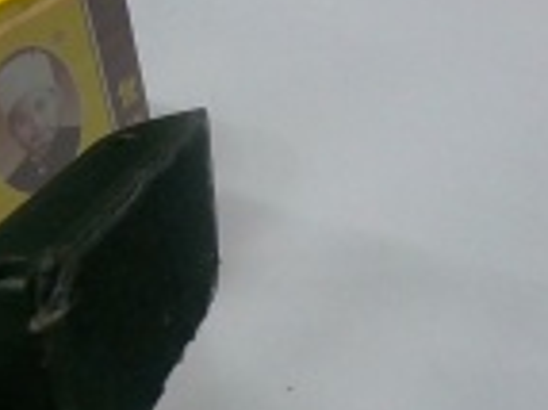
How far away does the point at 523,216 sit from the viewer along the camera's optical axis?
10.71 inches

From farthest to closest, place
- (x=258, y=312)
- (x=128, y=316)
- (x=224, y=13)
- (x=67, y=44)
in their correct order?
(x=224, y=13) → (x=258, y=312) → (x=67, y=44) → (x=128, y=316)

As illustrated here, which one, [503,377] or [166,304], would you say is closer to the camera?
[166,304]

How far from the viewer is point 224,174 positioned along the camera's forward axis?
30.1cm

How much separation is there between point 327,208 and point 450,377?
0.077 m

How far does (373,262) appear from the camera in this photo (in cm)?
26.5

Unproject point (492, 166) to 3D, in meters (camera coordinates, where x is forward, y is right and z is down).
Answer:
(0.291, 0.078, -0.013)

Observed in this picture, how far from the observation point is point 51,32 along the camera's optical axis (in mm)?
168

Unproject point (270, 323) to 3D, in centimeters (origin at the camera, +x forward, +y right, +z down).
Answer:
(25.3, 0.0, 3.4)

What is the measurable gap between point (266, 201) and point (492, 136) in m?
0.087

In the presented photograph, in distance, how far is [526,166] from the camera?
28.9 cm

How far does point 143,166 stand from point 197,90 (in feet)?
0.843

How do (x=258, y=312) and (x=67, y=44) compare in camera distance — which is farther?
(x=258, y=312)

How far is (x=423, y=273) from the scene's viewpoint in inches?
10.20

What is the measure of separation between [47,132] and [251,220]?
0.116 metres

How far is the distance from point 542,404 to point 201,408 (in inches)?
3.58

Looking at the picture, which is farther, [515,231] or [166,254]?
[515,231]

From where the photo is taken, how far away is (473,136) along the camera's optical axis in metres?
0.304

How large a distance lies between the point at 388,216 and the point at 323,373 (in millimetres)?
63

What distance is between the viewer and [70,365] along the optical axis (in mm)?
72

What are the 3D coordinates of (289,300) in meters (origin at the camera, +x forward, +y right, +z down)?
(0.258, 0.006, 0.028)

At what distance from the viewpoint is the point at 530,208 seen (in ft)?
0.901

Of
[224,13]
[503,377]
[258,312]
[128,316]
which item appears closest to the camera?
[128,316]
